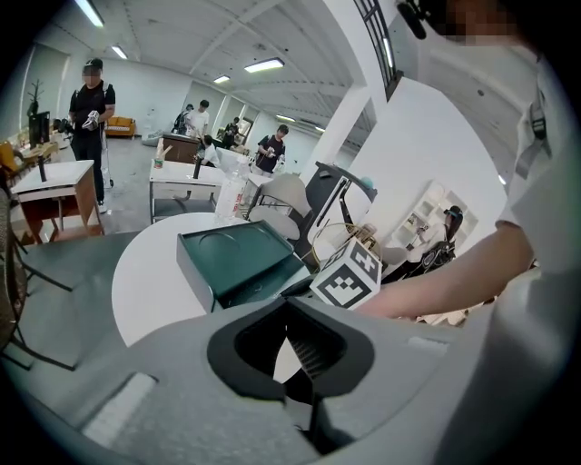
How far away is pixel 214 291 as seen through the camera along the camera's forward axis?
0.188 meters

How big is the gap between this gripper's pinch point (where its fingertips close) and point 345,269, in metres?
0.077

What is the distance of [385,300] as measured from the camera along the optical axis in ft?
0.513

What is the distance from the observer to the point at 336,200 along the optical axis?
4.317 feet

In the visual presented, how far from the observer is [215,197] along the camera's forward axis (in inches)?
59.78

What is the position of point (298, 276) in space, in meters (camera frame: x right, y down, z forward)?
(0.033, 0.136, 0.387)

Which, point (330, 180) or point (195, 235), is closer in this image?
point (195, 235)

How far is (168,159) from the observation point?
215.6 centimetres

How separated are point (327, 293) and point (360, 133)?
16.127 ft

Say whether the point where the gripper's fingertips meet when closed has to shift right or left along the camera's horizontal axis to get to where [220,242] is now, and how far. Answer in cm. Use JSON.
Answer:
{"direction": "left", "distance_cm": 15.1}

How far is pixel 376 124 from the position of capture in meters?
1.989

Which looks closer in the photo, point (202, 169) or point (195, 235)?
point (195, 235)

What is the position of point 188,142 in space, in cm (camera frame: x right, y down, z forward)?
(-206.8, -185.1, 221.7)

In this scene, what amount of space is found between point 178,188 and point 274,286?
1.097 meters

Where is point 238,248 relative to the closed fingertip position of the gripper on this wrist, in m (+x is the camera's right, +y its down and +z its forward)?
(-0.115, -0.013, 0.180)

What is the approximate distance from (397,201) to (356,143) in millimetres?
3681

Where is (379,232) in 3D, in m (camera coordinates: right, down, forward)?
(1.688, 0.052, 2.244)

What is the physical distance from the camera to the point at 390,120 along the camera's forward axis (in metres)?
1.803

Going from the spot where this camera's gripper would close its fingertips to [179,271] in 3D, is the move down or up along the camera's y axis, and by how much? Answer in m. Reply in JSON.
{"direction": "down", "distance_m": 0.033}

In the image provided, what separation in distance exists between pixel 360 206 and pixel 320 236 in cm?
51.1

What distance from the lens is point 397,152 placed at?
6.162 feet

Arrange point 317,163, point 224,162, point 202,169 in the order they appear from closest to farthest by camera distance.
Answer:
point 202,169, point 317,163, point 224,162

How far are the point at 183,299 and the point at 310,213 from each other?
3.559ft

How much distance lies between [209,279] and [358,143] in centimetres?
586.5

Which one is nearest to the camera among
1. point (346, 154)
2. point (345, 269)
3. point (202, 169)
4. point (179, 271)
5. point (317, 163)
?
point (345, 269)

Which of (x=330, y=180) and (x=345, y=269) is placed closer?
(x=345, y=269)

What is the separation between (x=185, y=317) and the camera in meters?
0.181
